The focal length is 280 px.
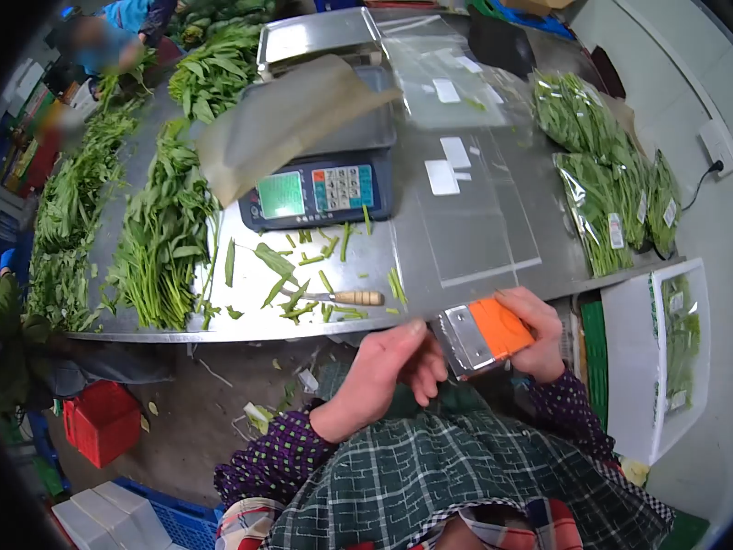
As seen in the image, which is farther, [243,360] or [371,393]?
[243,360]

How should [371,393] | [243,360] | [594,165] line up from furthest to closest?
1. [243,360]
2. [594,165]
3. [371,393]

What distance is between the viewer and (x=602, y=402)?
0.64 m

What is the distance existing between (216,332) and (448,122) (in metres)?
0.74

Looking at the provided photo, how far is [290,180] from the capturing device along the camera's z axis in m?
0.52

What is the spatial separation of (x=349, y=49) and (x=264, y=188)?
48.0cm

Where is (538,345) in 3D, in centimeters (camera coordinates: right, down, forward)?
(18.3, 7.8, 25.5)

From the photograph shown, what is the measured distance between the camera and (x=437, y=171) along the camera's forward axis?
0.59 m

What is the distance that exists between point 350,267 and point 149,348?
1.54 meters

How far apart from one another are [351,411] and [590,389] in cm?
98.0

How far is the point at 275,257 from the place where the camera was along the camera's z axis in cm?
56.0

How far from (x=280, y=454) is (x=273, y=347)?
1154mm

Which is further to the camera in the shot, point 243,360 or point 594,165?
point 243,360

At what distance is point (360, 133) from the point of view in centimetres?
46.4

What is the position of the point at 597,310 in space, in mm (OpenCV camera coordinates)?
(734, 121, 672)

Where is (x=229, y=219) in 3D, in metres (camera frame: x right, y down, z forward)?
(-0.321, -0.124, 0.589)

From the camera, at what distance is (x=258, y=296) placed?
55.0cm

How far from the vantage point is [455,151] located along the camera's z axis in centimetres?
60.8

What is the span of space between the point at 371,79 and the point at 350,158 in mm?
204

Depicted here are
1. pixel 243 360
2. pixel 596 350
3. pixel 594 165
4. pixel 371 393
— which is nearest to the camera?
pixel 371 393

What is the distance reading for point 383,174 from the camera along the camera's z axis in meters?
0.52

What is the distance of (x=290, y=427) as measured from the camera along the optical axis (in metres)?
0.25
